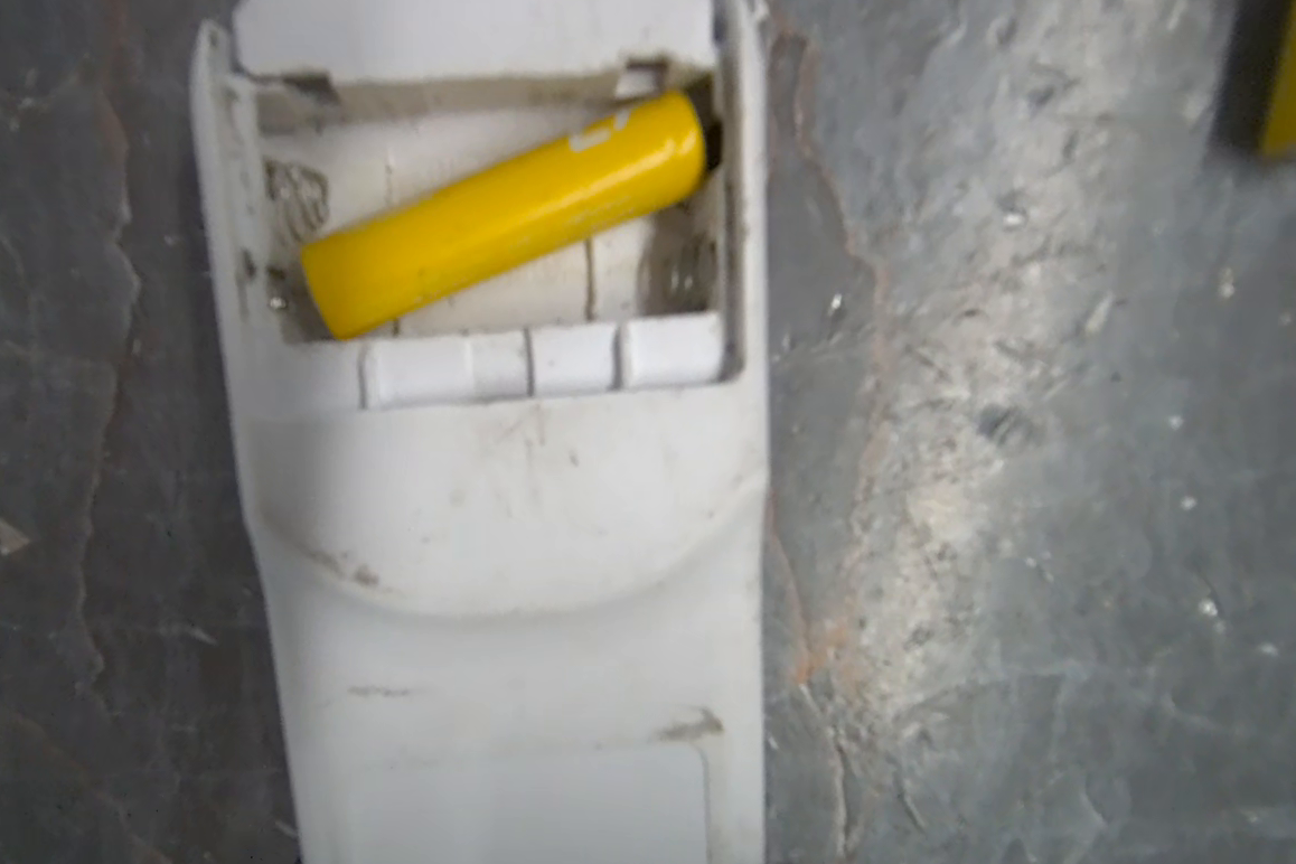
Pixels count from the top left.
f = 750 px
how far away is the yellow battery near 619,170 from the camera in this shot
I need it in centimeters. 7.5 centimeters
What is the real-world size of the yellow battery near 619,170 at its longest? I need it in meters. 0.043 meters
